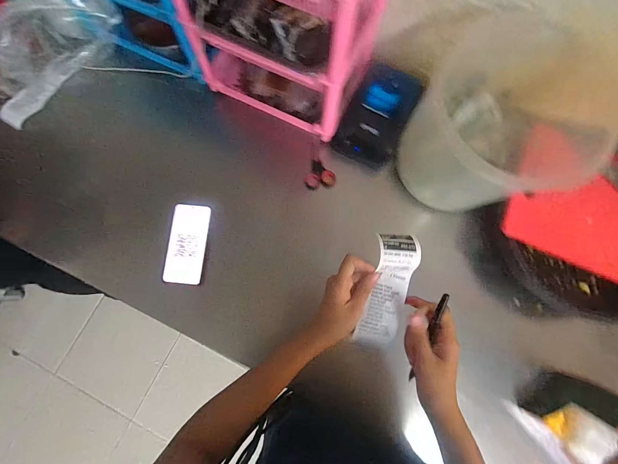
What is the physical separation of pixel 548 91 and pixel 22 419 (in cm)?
218.0

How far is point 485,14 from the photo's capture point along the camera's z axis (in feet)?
1.496

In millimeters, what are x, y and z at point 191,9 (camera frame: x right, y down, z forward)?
(-187, -351, 462)

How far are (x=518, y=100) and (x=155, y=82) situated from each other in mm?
788

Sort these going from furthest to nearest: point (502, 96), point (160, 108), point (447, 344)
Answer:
1. point (160, 108)
2. point (502, 96)
3. point (447, 344)

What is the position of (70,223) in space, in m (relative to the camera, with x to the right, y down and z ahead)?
(-0.557, -0.020, 0.673)

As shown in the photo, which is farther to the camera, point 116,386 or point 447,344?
point 116,386

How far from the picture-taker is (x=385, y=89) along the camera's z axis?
0.568 meters

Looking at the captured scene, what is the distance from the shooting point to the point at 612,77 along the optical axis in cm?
45.9

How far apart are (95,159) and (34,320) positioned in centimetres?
105.8

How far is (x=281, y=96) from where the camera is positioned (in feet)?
2.016

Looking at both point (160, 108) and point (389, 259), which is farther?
point (160, 108)

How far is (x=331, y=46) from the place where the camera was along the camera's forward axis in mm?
414

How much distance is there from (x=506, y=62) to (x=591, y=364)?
2.124 ft

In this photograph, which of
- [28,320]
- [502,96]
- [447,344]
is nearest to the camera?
[447,344]

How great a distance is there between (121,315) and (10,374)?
1.432 ft

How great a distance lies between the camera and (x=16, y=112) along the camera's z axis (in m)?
0.627

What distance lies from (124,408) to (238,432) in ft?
4.827

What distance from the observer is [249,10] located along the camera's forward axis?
0.460 meters

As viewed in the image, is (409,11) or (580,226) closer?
(409,11)

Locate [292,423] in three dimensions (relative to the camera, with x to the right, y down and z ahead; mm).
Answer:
(-28, 335, 509)

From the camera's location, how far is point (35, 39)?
0.647 m

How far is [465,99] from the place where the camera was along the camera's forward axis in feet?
1.837
